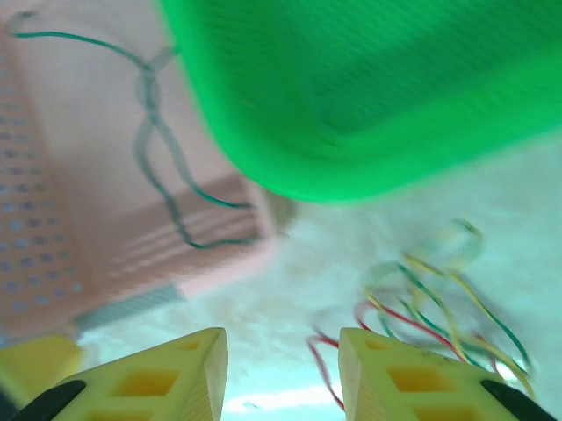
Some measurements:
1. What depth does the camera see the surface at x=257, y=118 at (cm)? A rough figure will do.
17 centimetres
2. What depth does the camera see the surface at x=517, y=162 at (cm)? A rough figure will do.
21 centimetres
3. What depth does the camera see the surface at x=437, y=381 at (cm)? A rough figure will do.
7 centimetres
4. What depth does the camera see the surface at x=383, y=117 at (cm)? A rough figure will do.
23 centimetres
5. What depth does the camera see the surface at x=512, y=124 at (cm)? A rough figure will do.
13 centimetres
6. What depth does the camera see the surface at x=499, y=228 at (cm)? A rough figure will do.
22 centimetres
